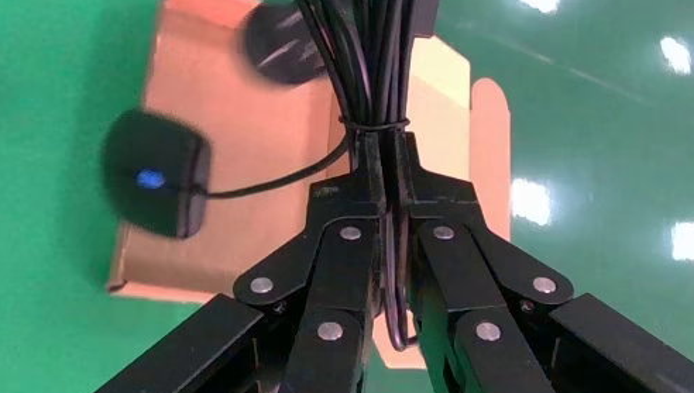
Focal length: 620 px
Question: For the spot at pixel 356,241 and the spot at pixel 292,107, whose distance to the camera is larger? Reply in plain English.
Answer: Looking at the spot at pixel 356,241 and the spot at pixel 292,107, the one further back is the spot at pixel 292,107.

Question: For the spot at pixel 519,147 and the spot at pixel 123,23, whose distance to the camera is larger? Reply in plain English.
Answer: Looking at the spot at pixel 519,147 and the spot at pixel 123,23, the one further back is the spot at pixel 519,147.

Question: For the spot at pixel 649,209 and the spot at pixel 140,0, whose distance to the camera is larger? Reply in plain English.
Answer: Looking at the spot at pixel 649,209 and the spot at pixel 140,0, the one further back is the spot at pixel 649,209.

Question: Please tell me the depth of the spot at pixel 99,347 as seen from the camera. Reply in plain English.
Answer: The distance from the camera to the spot at pixel 99,347 is 44.1 centimeters.

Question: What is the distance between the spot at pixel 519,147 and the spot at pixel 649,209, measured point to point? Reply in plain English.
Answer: Going straight from the spot at pixel 519,147 to the spot at pixel 649,209 covers 23.8 centimeters.

